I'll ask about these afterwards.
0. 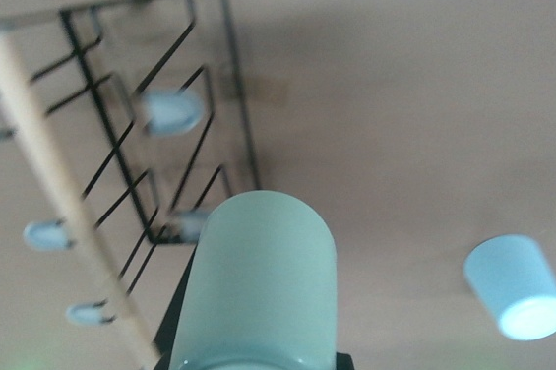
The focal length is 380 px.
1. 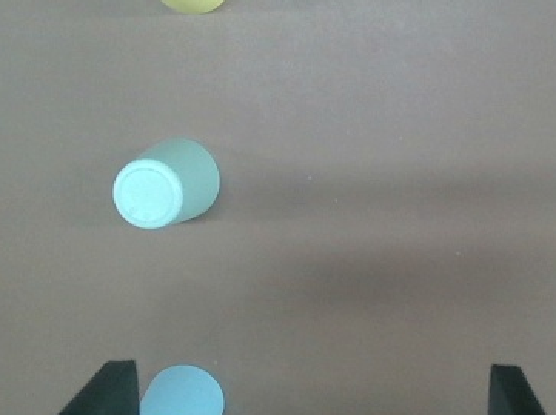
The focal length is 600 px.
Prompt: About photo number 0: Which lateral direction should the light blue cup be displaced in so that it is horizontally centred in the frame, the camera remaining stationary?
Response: left

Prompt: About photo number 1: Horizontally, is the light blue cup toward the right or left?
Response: left

